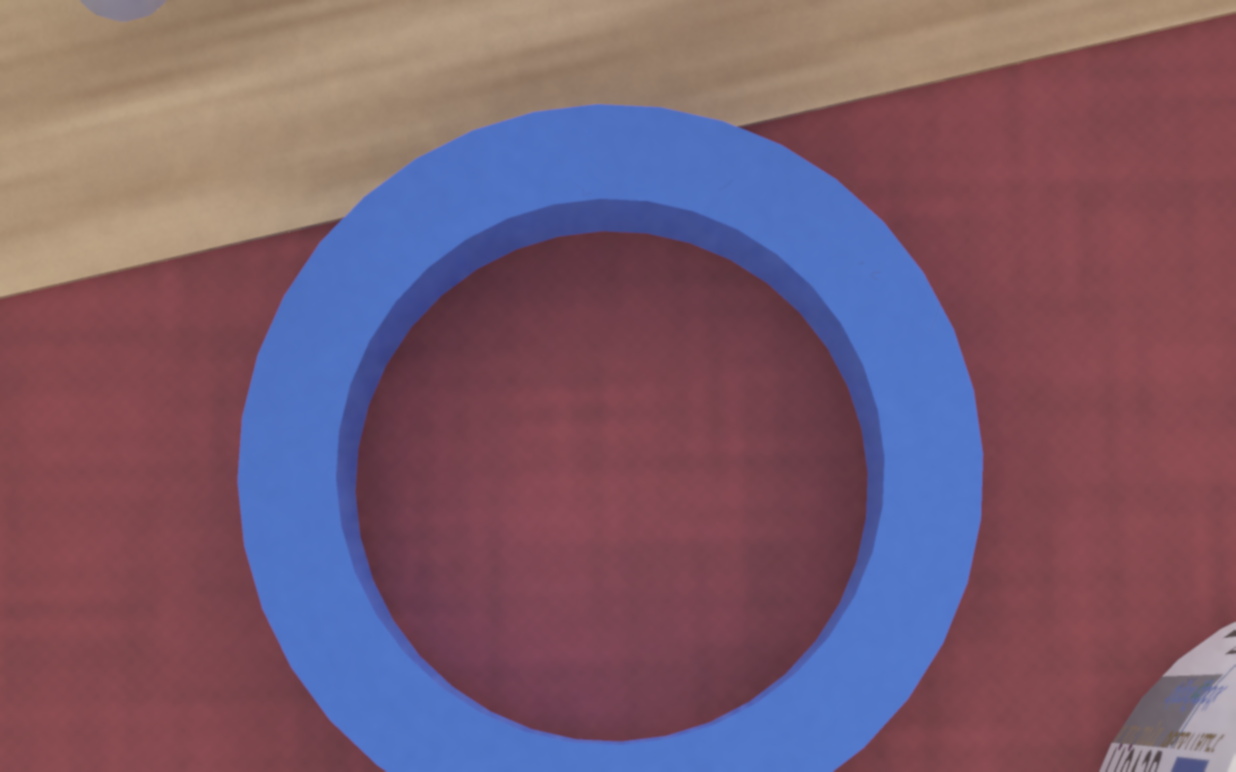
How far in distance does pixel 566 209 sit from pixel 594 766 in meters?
0.079

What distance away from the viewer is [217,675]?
0.360 metres

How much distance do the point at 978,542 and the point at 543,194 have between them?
0.084 m

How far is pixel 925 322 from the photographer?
1.115ft

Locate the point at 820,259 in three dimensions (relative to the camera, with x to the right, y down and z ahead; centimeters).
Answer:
(2.8, -1.8, 34.1)

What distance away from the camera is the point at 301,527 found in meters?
0.337

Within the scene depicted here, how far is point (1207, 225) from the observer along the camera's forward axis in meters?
0.367

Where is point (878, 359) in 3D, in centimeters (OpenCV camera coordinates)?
(3.6, -0.4, 33.9)

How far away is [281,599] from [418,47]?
89 millimetres

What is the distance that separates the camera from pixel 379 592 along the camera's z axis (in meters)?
0.361

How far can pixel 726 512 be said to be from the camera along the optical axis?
36.2cm

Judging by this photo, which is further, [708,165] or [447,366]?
[447,366]

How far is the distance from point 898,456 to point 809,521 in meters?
0.029

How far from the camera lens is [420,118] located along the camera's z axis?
0.368 metres

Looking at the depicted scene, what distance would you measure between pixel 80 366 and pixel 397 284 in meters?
0.057

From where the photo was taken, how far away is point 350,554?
0.337 m

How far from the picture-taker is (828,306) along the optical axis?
0.340m

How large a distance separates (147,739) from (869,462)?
11.4 centimetres

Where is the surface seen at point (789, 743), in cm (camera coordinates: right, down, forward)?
(2.3, 4.9, 33.2)
